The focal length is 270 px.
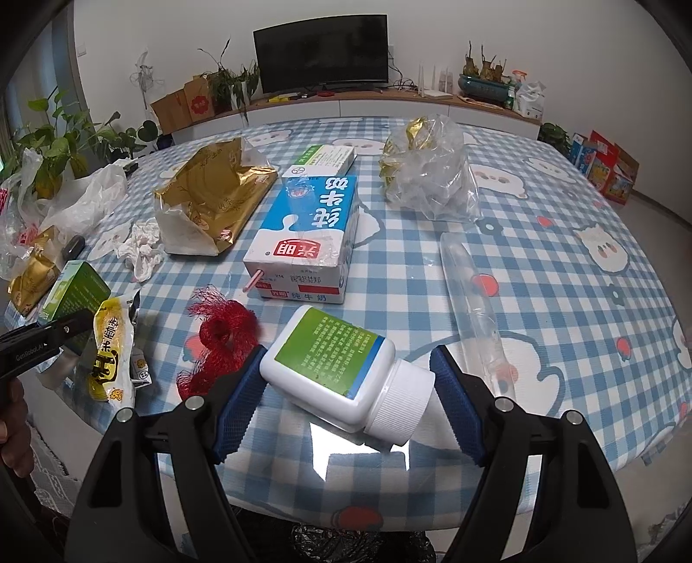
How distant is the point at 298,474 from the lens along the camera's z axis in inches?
4.55

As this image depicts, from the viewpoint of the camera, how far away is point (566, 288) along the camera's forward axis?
183 mm

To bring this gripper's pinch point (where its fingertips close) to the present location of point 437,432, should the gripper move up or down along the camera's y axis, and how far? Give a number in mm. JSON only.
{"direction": "down", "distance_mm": 48}

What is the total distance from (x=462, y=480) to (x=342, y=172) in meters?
0.306

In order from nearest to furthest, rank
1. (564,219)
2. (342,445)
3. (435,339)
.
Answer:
(342,445) → (435,339) → (564,219)

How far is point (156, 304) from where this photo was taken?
0.637ft

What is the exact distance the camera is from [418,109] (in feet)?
3.735

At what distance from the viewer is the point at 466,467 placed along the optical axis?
0.365 ft

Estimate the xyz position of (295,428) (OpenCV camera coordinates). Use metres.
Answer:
(-0.033, 0.083, 0.133)

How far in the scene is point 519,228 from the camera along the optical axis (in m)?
0.236

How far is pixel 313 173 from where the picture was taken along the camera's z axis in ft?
0.891

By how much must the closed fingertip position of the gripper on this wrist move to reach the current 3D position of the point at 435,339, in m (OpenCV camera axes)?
(0.053, 0.001, 0.037)

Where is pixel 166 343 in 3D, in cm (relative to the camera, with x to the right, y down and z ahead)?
(-14.7, 4.9, 16.9)

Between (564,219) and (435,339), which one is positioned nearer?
(435,339)

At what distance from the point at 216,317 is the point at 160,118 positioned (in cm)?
176.6

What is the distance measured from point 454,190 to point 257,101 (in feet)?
5.157

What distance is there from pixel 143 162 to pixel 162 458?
731 mm

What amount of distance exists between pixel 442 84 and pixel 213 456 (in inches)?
67.93

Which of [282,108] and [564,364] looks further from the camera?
[282,108]

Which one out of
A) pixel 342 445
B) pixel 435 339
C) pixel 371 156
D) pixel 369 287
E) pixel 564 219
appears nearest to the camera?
pixel 342 445

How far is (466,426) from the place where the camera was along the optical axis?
0.071 meters

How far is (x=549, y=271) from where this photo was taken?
197mm

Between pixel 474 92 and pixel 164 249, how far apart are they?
1.557 metres

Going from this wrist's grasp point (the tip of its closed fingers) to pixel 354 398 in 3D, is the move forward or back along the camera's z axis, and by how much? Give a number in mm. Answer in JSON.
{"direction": "back", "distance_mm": 39}

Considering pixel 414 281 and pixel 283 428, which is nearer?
pixel 283 428

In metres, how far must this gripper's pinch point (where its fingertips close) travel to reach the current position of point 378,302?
0.065

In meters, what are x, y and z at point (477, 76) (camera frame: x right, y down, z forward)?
(0.678, -1.120, 1.011)
